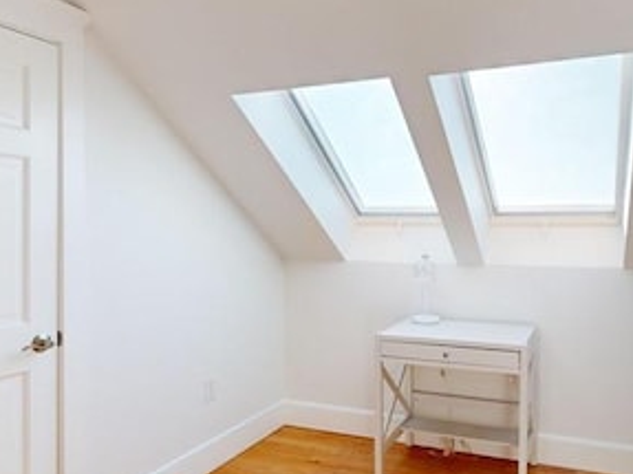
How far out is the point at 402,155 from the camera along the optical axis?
9.14ft

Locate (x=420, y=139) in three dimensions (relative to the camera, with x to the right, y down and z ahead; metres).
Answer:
(0.47, -0.43, 2.23)

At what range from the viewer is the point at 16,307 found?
203cm

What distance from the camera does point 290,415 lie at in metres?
3.44

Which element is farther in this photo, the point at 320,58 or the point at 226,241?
the point at 226,241

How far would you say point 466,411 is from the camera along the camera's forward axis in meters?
2.89

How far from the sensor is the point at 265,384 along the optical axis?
130 inches

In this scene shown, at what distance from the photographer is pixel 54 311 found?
2127 mm

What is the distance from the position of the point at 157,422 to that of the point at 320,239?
49.6 inches

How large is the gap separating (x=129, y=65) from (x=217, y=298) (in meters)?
1.22

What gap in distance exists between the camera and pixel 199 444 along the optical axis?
2816 millimetres

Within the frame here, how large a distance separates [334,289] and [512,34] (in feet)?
6.57

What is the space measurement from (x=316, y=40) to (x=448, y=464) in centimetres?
225

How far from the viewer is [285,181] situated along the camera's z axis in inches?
108

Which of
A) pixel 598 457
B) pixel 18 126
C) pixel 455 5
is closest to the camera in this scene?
pixel 455 5

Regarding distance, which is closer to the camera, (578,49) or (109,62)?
(578,49)

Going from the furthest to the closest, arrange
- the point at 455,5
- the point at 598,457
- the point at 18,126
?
the point at 598,457 → the point at 18,126 → the point at 455,5

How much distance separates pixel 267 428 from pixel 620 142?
259 centimetres

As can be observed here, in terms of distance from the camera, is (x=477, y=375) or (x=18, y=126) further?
(x=477, y=375)

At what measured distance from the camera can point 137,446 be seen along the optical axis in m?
2.49

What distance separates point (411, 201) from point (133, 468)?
6.27ft

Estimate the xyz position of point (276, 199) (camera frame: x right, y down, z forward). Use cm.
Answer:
(-18, -20, 288)

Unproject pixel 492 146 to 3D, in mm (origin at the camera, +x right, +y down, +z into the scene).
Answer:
(922, -464, 2540)
